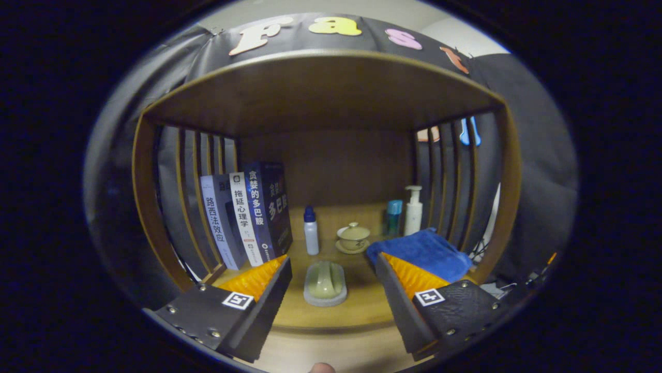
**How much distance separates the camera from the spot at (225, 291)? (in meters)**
about 0.064 meters

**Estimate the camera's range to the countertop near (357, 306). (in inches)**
about 8.8 inches

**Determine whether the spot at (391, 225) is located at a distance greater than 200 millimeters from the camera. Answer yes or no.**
yes

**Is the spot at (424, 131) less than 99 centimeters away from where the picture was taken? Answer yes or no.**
yes

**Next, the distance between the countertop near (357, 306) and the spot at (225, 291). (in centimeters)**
about 24.3 centimeters

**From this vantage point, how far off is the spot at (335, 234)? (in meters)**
about 0.506 meters

